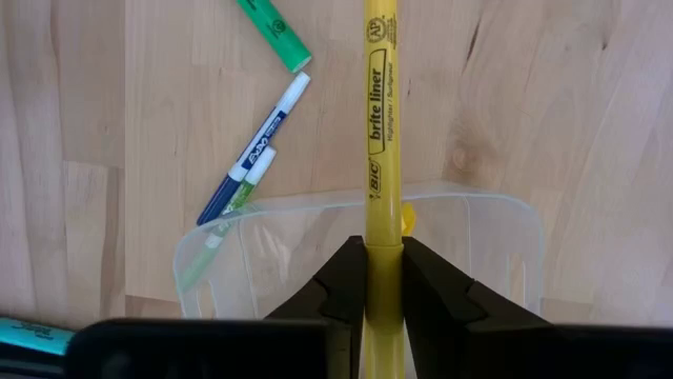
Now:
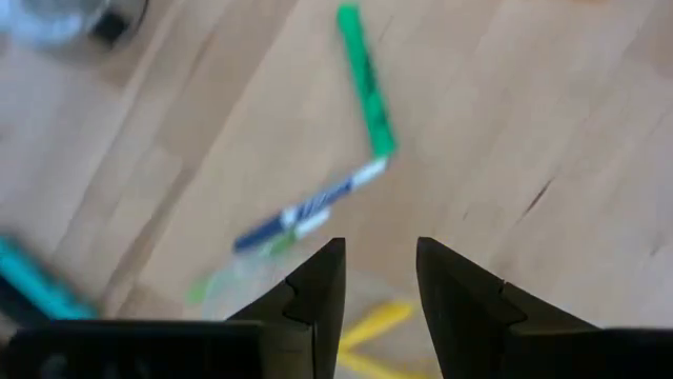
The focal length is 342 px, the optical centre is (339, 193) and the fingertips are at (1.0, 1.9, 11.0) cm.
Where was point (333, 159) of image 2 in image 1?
[252, 94]
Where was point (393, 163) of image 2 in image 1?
[314, 69]
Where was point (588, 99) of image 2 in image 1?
out of view
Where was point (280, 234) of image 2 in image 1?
[236, 191]
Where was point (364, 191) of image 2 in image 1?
[298, 109]
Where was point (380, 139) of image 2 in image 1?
[288, 50]
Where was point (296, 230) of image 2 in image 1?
[248, 178]
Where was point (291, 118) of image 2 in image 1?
[188, 68]
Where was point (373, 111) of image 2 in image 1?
[266, 20]
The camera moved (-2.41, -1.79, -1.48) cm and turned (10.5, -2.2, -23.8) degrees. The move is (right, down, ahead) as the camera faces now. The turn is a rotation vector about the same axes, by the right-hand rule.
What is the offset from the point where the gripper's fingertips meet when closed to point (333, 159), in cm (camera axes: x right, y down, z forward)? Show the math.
In image 1: (252, 94)
Lens distortion: small
Without the rotation = (252, 94) rotated by (-10.5, 2.2, 23.8) degrees = (301, 136)
Shift in x = 301 - 333 = -32 px
Pixels from centre = 301 - 339 = -38 px
Depth = (focal length * move right - pixels from centre * move ahead) / shift = (342 * (-2.41) - (-38) * (-1.48)) / (-32) = (-824.22 - 56.24) / (-32) = -880.46 / (-32) = 27.5 cm
Right of the camera = (x - centre x) * depth / focal length = (333 - 339) * 27.5 / 342 = -0.5 cm
Down from the camera = (y - centre y) * depth / focal length = (159 - 193) * 27.5 / 342 = -2.7 cm
From the fingertips = (right, down, depth) - fingertips = (-0.5, -2.7, 27.5) - (1.0, 1.9, 11.0) = (-1.5, -4.6, 16.5) cm
Between the fingers? no
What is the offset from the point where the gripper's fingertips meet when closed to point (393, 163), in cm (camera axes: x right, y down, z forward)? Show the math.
In image 1: (314, 69)
Lens distortion: small
Without the rotation = (314, 69) rotated by (-10.5, 2.2, 23.8) degrees = (365, 138)
Shift in x = 365 - 393 = -28 px
Pixels from centre = 365 - 339 = 26 px
Depth = (focal length * move right - pixels from centre * move ahead) / shift = (342 * (-2.41) - 26 * (-1.48)) / (-28) = (-824.22 - (-38.48)) / (-28) = -785.74 / (-28) = 28.1 cm
Right of the camera = (x - centre x) * depth / focal length = (393 - 339) * 28.1 / 342 = 4.4 cm
Down from the camera = (y - centre y) * depth / focal length = (163 - 193) * 28.1 / 342 = -2.5 cm
From the fingertips = (right, down, depth) - fingertips = (4.4, -2.5, 28.1) - (1.0, 1.9, 11.0) = (3.4, -4.4, 17.1) cm
Between the fingers? no
